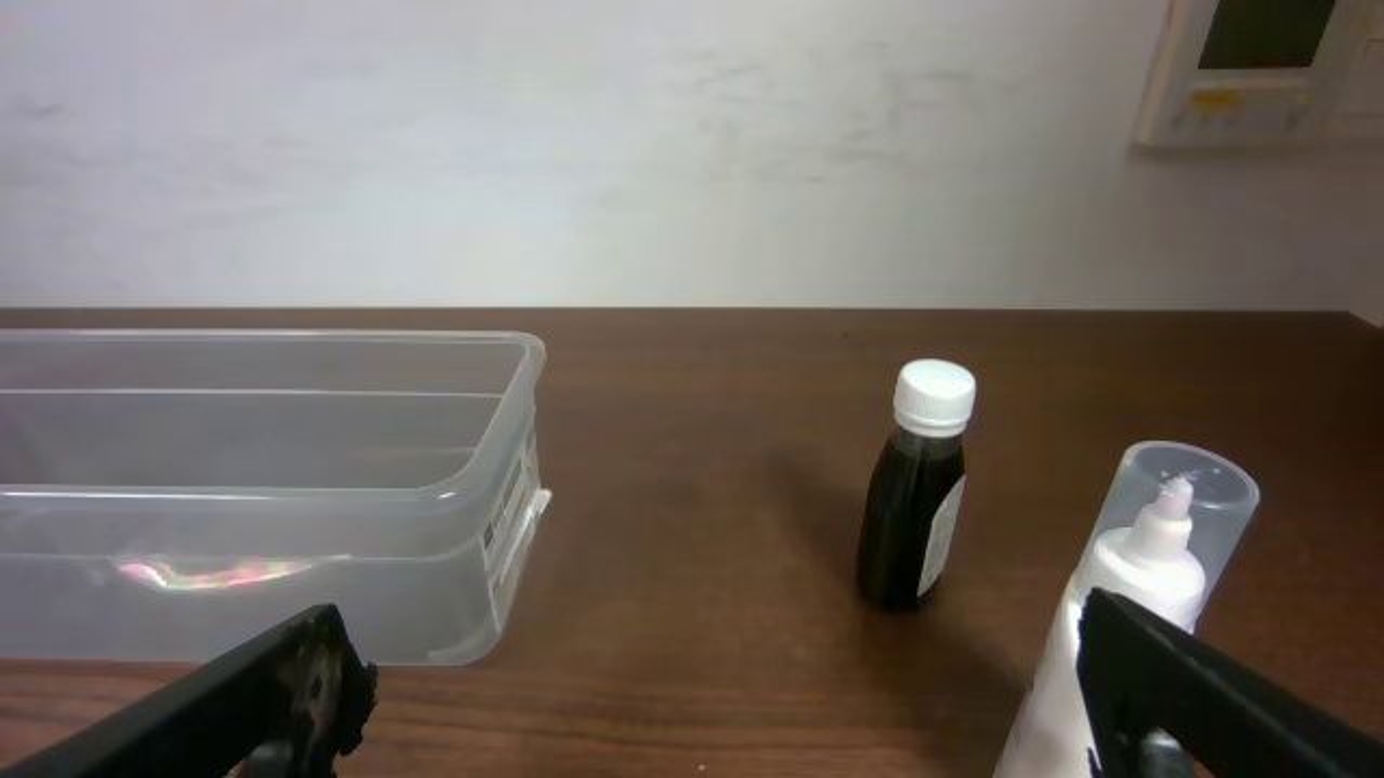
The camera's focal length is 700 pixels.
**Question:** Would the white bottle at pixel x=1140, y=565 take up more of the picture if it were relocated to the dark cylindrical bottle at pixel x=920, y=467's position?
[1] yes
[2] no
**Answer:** 2

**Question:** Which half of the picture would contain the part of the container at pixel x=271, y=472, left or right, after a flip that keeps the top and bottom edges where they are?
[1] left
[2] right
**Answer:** 2

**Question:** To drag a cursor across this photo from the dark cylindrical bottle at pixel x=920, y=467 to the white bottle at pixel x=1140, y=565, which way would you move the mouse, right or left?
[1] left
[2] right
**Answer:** 2

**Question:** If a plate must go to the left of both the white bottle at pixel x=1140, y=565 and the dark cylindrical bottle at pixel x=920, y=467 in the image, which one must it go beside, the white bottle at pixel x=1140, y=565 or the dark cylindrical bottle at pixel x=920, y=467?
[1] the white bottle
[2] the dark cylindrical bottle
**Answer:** 2

